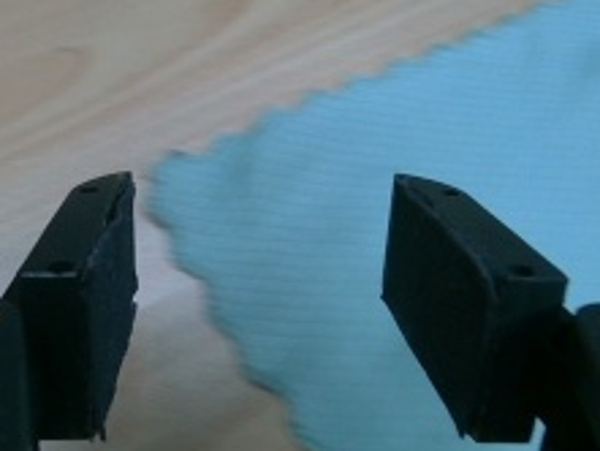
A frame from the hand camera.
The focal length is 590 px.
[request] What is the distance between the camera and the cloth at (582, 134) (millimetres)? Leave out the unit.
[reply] 169
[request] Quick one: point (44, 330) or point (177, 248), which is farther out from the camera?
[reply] point (177, 248)
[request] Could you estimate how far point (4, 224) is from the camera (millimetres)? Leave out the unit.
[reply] 122
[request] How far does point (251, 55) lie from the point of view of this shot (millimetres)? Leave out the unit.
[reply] 158
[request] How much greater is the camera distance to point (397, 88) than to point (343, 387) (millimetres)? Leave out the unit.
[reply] 40
